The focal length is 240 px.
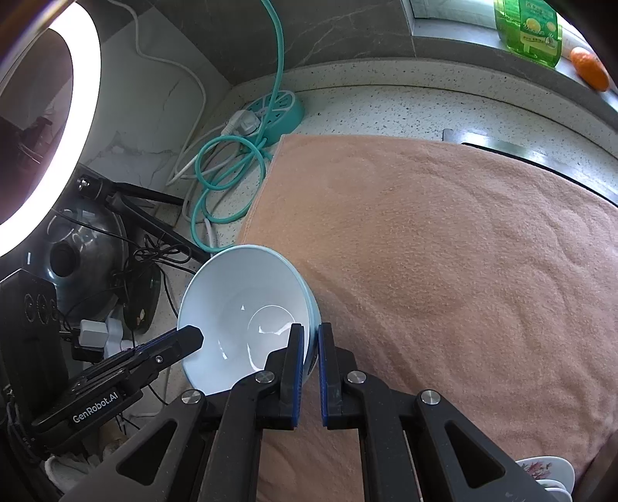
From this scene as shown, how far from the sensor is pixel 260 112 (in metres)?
0.311

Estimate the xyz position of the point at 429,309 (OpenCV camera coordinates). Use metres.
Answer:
(0.083, 0.028, 0.150)

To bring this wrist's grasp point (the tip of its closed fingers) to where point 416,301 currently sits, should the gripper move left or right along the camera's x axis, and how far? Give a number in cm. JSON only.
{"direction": "right", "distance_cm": 7.3}

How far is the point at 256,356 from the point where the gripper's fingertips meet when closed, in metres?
0.059

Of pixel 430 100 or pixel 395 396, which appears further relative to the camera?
pixel 430 100

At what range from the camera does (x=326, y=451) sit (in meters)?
0.149

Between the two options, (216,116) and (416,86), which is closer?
(416,86)

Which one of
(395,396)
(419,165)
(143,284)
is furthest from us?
(143,284)

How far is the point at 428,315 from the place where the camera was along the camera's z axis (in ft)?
0.491

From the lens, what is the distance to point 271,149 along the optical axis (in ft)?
1.032

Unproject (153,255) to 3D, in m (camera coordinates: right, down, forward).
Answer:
(-0.188, -0.015, 0.241)

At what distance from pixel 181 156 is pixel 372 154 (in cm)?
32.5

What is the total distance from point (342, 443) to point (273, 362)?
4.68 inches

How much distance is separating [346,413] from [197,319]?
0.456ft

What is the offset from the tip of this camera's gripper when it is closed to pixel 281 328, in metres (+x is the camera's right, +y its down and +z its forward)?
(-0.021, 0.005, 0.032)

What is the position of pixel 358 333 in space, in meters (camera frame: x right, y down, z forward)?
(0.034, 0.047, 0.166)

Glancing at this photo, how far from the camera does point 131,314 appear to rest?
33.4 centimetres

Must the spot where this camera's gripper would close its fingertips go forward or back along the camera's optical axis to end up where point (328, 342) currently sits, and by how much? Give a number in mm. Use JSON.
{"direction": "back", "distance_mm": 28}

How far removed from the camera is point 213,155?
371mm

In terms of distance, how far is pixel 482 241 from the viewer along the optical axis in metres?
0.145

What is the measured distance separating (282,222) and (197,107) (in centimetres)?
32.7

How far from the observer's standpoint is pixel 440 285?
151mm

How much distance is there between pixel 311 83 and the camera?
31.5 centimetres

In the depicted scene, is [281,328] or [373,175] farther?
[373,175]

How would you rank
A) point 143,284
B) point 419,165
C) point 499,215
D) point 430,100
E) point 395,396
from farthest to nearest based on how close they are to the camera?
point 143,284 → point 430,100 → point 419,165 → point 499,215 → point 395,396

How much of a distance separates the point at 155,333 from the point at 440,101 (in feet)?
1.787

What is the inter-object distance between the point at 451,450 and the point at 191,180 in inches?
17.45
